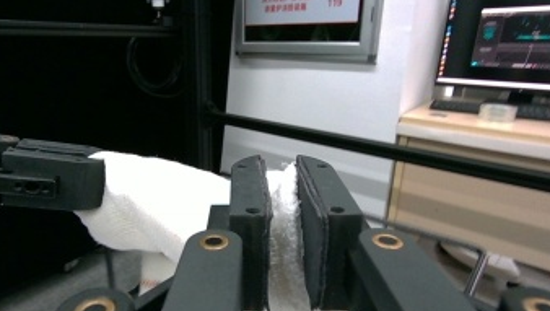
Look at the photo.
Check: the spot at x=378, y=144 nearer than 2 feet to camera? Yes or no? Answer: no
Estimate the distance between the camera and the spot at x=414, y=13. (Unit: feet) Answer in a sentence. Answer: The distance between the lens and the spot at x=414, y=13 is 3.8 feet.
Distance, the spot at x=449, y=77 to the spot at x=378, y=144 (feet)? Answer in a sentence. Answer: The distance of the spot at x=449, y=77 from the spot at x=378, y=144 is about 2.4 feet.
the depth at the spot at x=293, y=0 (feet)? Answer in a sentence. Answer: The range from the camera to the spot at x=293, y=0 is 4.5 feet.
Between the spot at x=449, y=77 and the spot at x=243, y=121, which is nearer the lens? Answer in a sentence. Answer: Between the spot at x=449, y=77 and the spot at x=243, y=121, the nearer to the camera turns out to be the spot at x=243, y=121.
